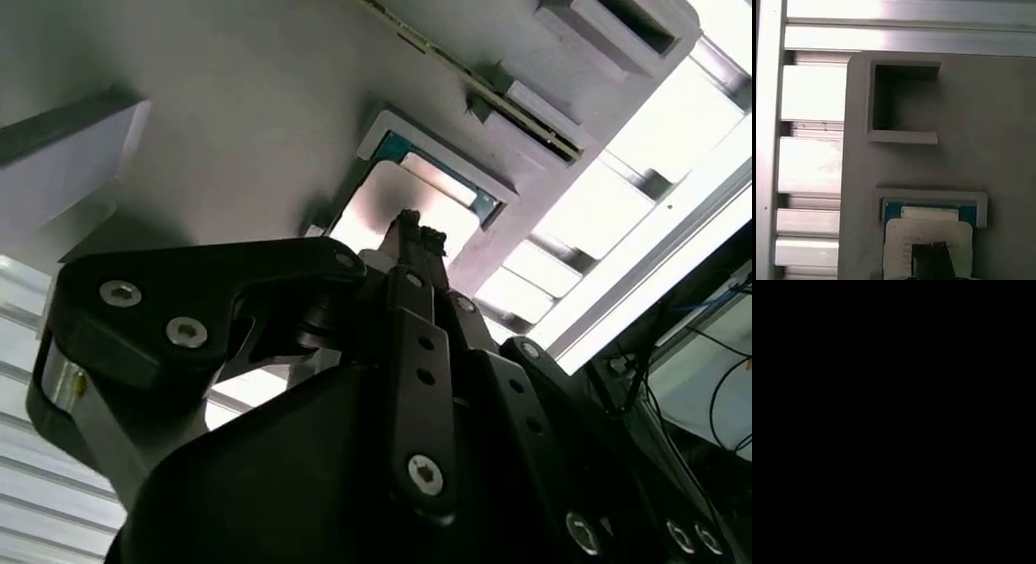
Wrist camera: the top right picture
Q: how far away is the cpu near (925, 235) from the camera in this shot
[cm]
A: 17
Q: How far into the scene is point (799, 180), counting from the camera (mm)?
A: 198
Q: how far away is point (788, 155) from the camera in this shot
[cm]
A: 20
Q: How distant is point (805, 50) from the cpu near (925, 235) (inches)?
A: 5
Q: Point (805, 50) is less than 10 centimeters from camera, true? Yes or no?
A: no
